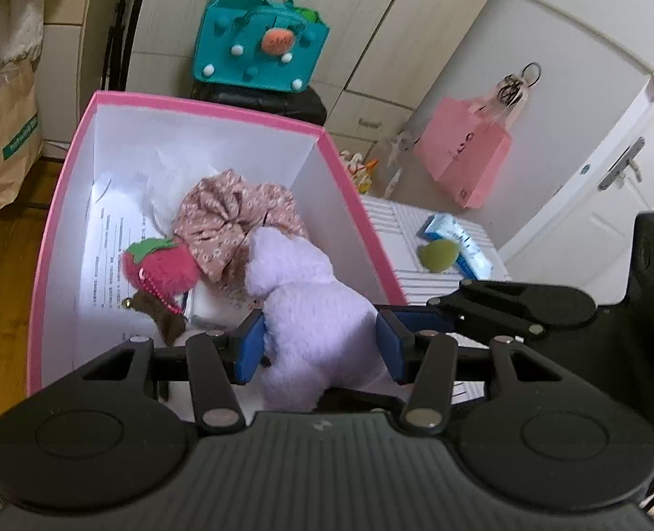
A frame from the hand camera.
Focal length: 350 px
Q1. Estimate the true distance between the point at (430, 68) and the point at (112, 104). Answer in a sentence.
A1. A straight line from the point at (430, 68) to the point at (112, 104) would be 119.4cm long.

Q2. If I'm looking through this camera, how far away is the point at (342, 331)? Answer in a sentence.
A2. The camera sees the point at (342, 331) at a depth of 14.8cm.

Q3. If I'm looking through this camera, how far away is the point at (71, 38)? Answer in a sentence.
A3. Seen from the camera, the point at (71, 38) lies at a depth of 63.6cm.

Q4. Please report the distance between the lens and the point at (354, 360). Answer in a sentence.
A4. By my estimate, the point at (354, 360) is 14.6cm from the camera.

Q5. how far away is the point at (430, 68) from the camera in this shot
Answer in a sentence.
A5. The camera sees the point at (430, 68) at a depth of 108.3cm.

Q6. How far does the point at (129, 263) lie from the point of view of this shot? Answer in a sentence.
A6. By my estimate, the point at (129, 263) is 22.4cm from the camera.

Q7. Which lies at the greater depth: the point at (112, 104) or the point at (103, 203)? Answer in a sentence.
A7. From the camera's viewpoint, the farther of the point at (112, 104) and the point at (103, 203) is the point at (103, 203).

